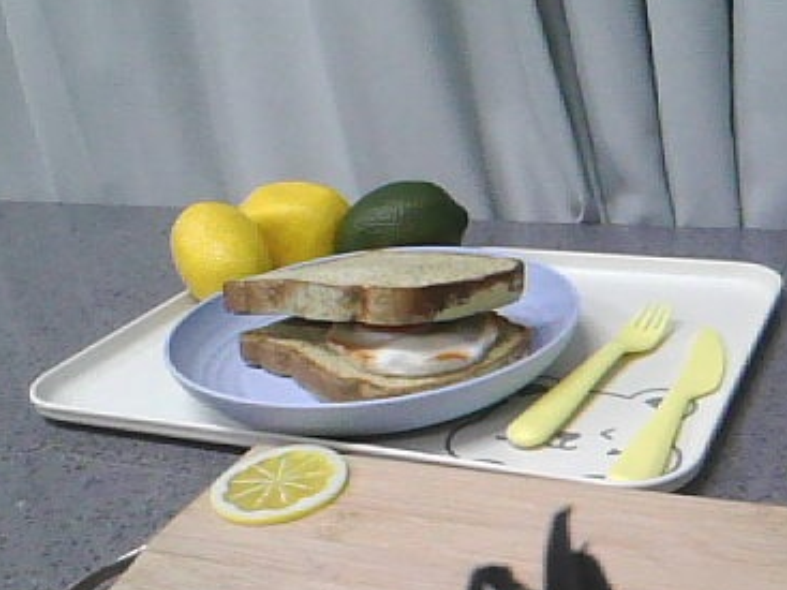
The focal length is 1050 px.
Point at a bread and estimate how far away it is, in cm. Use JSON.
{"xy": [380, 286], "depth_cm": 50.7}
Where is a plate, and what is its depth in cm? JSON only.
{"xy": [209, 367], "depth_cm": 56.7}
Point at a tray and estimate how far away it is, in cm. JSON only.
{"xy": [119, 387], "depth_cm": 59.6}
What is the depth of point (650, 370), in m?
0.560
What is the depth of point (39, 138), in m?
0.947
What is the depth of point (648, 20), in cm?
72.2
